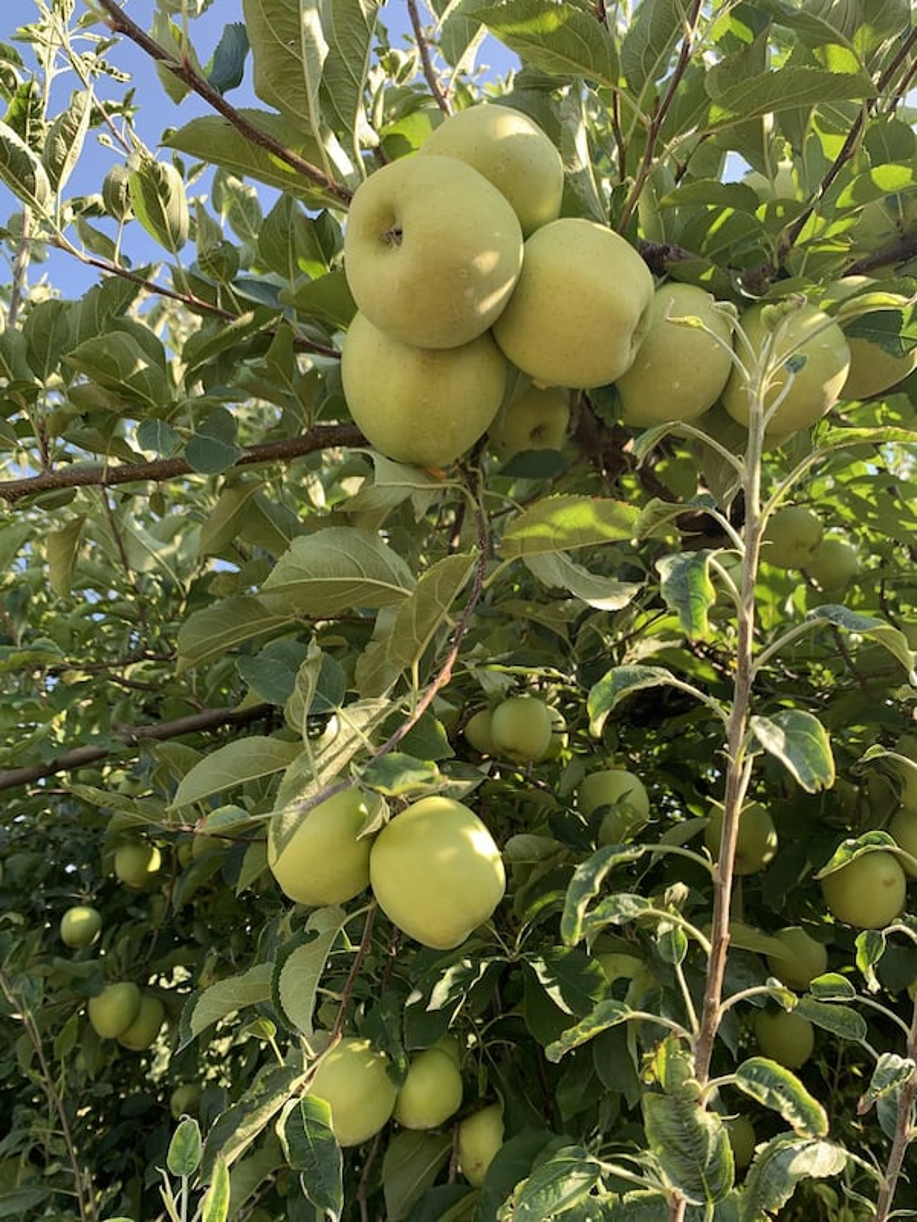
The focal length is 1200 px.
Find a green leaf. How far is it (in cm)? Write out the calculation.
Pixel: (336, 575)
Opposite edges: (265, 582), (407, 567)
Size in pixels = √((407 − 265)² + (582 − 567)²) = 143 px
Real size ≈ 6.7 cm
Distance from the camera = focal length × real size ÷ size in pixels = 1200 × 6.7 ÷ 143 = 56.2 cm
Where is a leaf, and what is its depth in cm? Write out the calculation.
Pixel: (567, 526)
Opposite edges: (503, 536), (636, 514)
Size in pixels = √((636 − 503)² + (536 − 514)²) = 135 px
Real size ≈ 5.8 cm
Distance from the camera = focal length × real size ÷ size in pixels = 1200 × 5.8 ÷ 135 = 51.6 cm
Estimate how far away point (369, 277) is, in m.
0.507
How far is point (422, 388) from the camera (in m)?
0.535
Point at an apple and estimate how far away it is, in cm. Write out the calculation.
Pixel: (431, 251)
Opposite edges: (410, 156), (453, 347)
Size in pixels = √((453 − 410)² + (347 − 156)²) = 196 px
Real size ≈ 8.2 cm
Distance from the camera = focal length × real size ÷ size in pixels = 1200 × 8.2 ÷ 196 = 50.2 cm
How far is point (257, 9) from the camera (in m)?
0.531
